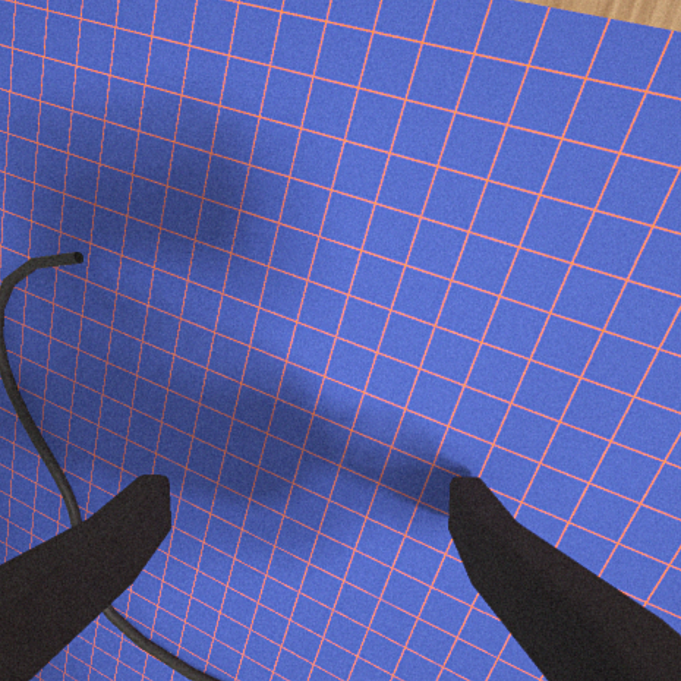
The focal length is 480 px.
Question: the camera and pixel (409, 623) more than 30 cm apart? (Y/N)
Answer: N

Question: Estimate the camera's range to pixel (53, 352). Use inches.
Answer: approximately 7.5 in

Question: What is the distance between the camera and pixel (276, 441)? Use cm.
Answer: approximately 16.5 cm

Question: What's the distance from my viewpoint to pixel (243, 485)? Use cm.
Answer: approximately 17.3 cm

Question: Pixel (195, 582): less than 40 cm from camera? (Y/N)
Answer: Y

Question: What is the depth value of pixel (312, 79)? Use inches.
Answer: approximately 5.4 in

